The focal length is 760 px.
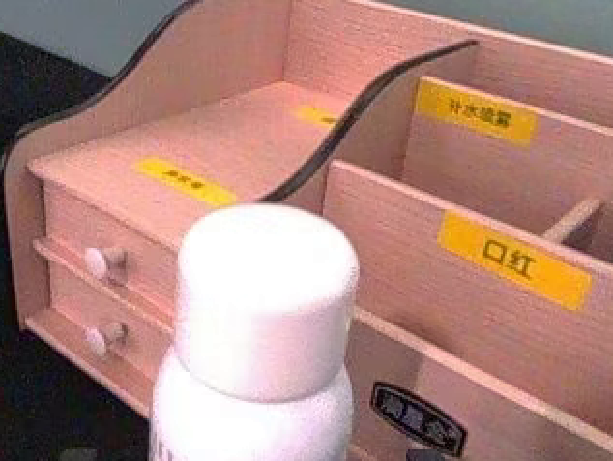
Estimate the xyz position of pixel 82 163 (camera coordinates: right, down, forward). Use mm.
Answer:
(-93, -28, 309)

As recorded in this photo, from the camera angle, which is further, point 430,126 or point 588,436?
point 430,126

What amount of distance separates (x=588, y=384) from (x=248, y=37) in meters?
0.23

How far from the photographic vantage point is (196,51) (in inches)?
14.34

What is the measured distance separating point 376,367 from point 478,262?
0.189 ft

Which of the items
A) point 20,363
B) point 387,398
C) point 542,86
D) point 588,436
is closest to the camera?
point 588,436

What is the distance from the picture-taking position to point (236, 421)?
0.480ft

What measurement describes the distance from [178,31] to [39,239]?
0.12 metres

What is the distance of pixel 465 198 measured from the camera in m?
0.33

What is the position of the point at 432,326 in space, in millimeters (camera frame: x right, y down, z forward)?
(44, 34, 281)

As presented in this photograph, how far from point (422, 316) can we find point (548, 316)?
4.6cm

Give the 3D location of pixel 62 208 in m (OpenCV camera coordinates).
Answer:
(-0.102, -0.009, 0.308)

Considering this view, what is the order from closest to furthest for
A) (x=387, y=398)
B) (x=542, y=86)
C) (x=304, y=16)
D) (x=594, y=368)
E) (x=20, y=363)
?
(x=387, y=398)
(x=594, y=368)
(x=20, y=363)
(x=542, y=86)
(x=304, y=16)

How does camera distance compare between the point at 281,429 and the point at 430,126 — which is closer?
the point at 281,429

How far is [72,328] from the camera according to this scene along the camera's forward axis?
333 mm

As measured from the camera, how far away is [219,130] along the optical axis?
35.7 cm

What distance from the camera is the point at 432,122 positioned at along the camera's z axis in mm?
323

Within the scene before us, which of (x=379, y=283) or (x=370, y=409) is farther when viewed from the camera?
(x=379, y=283)

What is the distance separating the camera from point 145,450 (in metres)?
0.29

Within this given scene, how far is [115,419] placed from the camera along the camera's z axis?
299mm

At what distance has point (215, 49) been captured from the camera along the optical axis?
1.231 feet

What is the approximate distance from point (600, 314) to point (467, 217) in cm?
5.0

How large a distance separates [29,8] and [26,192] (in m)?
0.47
